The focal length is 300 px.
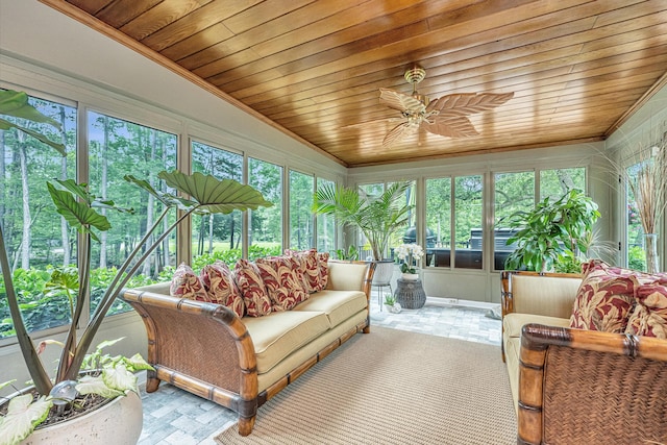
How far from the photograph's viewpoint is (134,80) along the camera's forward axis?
2.14 metres

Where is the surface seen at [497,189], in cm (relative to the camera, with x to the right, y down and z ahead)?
(248, -50, 448)

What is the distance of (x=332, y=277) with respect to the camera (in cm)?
337

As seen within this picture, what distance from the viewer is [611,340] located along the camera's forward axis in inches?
38.1

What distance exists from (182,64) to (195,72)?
5.0 inches

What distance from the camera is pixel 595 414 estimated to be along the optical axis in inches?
42.6

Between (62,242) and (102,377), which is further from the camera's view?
(62,242)

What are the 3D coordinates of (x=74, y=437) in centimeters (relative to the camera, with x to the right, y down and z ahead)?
(-91, 75, 104)

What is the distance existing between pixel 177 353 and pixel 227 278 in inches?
22.3

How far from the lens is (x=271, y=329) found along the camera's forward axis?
6.51 ft

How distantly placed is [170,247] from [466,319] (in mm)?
3551

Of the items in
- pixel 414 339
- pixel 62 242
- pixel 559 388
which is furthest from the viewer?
pixel 414 339

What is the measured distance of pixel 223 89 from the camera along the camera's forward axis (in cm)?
268

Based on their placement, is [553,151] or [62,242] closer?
[62,242]

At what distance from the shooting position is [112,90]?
213 cm

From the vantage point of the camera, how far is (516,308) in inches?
94.0

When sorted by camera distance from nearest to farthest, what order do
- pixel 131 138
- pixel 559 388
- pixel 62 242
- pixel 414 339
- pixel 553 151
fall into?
pixel 559 388 < pixel 62 242 < pixel 131 138 < pixel 414 339 < pixel 553 151

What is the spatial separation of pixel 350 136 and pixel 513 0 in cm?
244

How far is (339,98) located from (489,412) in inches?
107

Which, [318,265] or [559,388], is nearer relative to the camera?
[559,388]

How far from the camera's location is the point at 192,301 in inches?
64.0

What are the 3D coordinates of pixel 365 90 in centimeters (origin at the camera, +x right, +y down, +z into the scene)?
(28, -117, 261)

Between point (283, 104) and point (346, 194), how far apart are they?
1.64 metres
